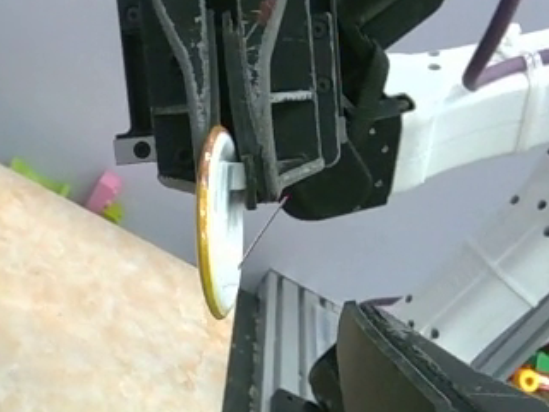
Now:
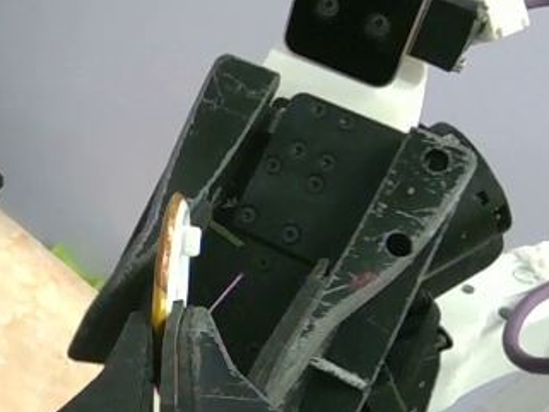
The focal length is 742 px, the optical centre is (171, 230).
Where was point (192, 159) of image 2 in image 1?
moved
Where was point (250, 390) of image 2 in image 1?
on the gripper
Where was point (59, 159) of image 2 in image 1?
out of view
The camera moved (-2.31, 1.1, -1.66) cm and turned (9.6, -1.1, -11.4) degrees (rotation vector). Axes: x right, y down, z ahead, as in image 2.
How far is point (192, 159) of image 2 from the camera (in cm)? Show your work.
In image 1: it moved, so can't triangulate
Estimated depth ≈ 22.1 cm
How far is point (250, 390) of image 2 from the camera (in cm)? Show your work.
In image 1: it moves with the camera, so can't triangulate
Estimated depth ≈ 10.1 cm
